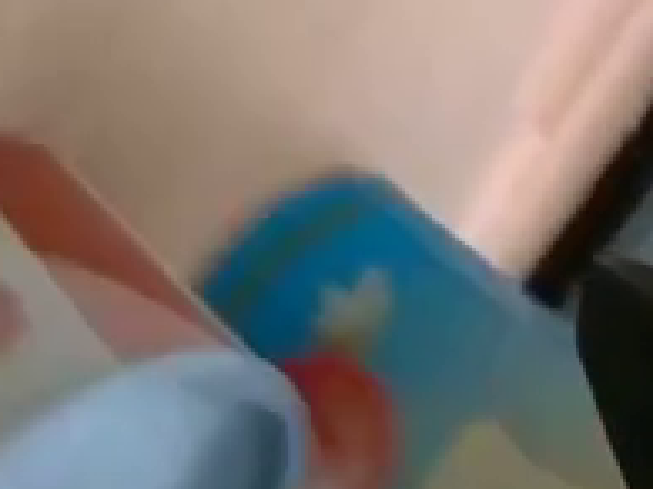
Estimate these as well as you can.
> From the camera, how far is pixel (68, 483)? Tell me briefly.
The distance between the lens and pixel (68, 483) is 141 millimetres.
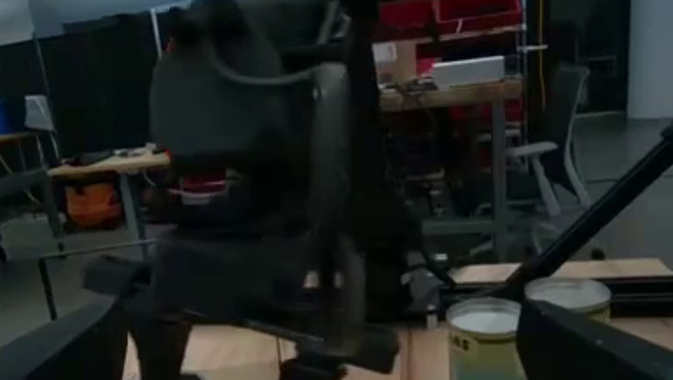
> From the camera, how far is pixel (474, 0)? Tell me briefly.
The distance between the lens and pixel (474, 0) is 3548 millimetres.
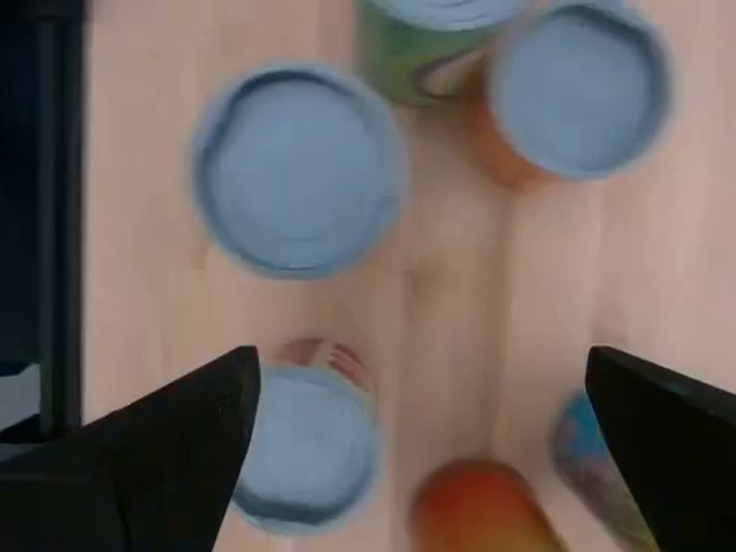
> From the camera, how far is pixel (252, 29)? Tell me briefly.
The distance between the lens and pixel (252, 29) is 221 millimetres.
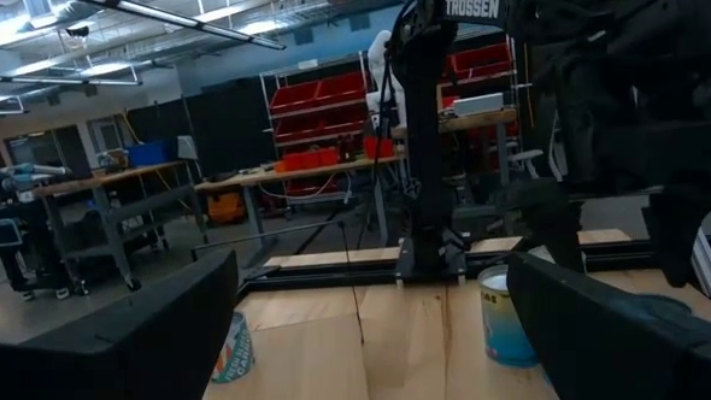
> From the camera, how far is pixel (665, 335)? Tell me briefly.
The distance between the lens and pixel (665, 335) is 63 millimetres.
